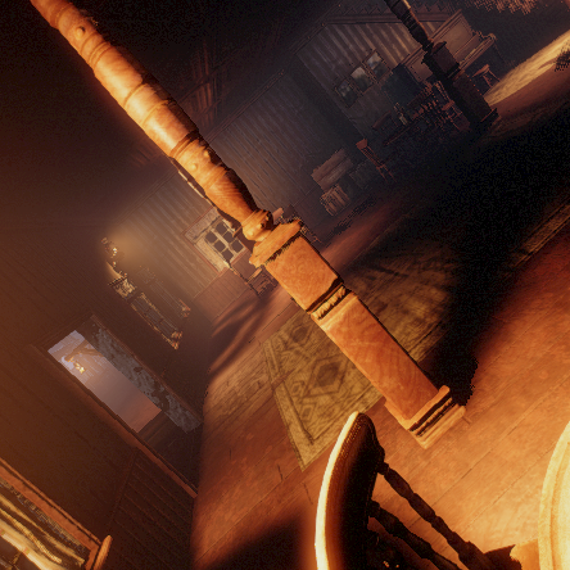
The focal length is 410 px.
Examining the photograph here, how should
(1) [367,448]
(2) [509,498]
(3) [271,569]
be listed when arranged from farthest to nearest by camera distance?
1. (3) [271,569]
2. (2) [509,498]
3. (1) [367,448]

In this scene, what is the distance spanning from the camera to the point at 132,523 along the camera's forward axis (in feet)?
11.2

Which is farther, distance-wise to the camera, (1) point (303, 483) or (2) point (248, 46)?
(2) point (248, 46)

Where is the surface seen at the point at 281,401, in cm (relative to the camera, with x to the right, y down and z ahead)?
(-4, 130, 470)

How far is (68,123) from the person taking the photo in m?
4.63

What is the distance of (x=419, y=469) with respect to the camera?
2.64 metres

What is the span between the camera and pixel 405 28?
408 inches

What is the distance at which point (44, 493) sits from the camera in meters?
2.85

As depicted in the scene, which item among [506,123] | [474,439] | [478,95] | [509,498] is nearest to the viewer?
[509,498]

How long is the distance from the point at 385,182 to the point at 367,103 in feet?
7.86

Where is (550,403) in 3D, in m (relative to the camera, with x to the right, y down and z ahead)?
(1.47, 0.65, 2.35)

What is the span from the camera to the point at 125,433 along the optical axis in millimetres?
4226

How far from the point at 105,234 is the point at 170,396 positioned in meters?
5.42

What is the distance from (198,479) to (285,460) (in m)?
1.50

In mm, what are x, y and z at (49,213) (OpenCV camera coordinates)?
(-3935, -1197, 6706)

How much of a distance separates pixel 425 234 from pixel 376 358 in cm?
328

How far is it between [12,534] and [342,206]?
9630 mm

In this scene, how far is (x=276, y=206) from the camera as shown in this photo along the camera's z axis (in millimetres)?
11840

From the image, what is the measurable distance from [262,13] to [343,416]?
20.6 feet

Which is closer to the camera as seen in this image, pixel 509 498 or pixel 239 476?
pixel 509 498

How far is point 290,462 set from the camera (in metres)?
3.68

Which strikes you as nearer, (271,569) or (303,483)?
(271,569)

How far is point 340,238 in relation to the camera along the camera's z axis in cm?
873
